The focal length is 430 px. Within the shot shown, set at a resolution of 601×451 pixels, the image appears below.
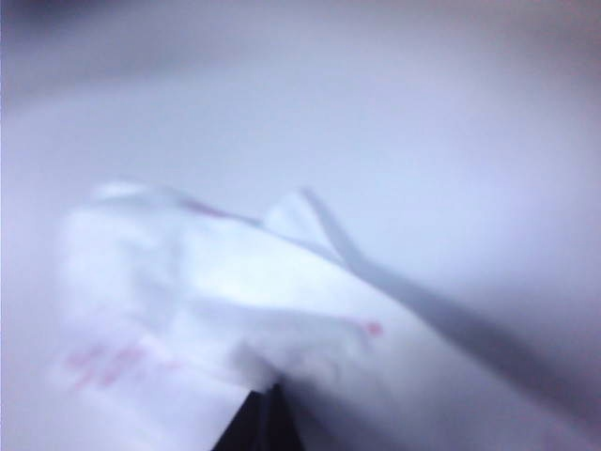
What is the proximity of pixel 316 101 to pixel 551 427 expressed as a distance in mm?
90

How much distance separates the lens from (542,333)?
87 mm

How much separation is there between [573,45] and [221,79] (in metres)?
0.087

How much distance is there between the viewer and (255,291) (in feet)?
0.396

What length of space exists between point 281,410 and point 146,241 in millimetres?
74

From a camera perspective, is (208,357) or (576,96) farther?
(208,357)

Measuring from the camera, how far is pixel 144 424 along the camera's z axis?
0.429ft

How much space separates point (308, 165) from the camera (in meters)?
0.111

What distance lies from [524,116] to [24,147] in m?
0.164

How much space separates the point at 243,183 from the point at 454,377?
0.239ft

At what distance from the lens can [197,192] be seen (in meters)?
0.125

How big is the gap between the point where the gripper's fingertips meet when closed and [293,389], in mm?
22

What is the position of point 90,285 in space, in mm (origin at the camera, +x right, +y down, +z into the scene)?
(-73, 21, 145)

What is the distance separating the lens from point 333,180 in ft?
0.355

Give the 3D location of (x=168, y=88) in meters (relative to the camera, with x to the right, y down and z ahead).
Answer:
(-0.042, -0.041, 0.131)

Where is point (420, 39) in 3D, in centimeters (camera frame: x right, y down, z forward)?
(2.7, -4.4, 10.2)

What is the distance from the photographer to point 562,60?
0.296ft

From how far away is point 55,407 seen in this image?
0.145 meters

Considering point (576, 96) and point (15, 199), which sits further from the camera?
point (15, 199)

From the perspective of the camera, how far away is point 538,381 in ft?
0.285

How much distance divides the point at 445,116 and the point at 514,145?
0.016 meters

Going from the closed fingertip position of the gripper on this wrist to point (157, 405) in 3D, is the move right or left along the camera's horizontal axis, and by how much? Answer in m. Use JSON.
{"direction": "left", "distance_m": 0.036}

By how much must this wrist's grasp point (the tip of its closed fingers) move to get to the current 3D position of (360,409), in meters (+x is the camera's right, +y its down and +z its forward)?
(0.023, 0.010, 0.014)
